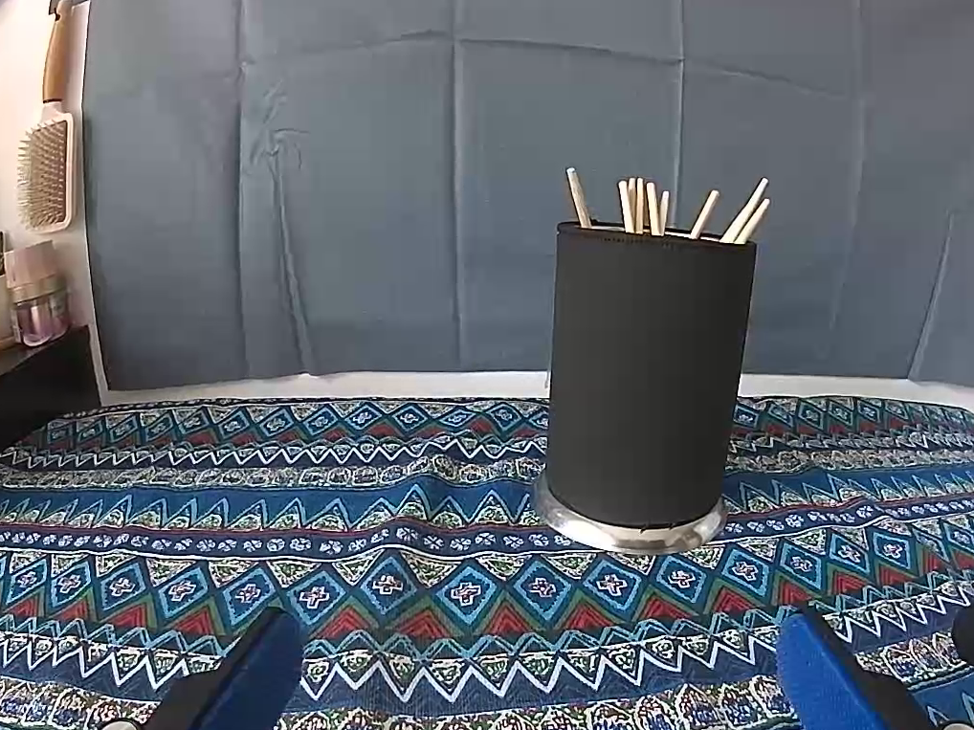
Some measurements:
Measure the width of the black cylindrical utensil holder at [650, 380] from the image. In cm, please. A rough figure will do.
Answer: Around 10 cm
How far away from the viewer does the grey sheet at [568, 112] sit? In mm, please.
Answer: Around 457 mm
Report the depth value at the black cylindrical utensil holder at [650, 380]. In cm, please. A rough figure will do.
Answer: Around 28 cm
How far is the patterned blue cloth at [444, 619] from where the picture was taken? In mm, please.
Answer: Around 257 mm
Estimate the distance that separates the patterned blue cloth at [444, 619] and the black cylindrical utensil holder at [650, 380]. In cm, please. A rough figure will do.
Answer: Around 15 cm
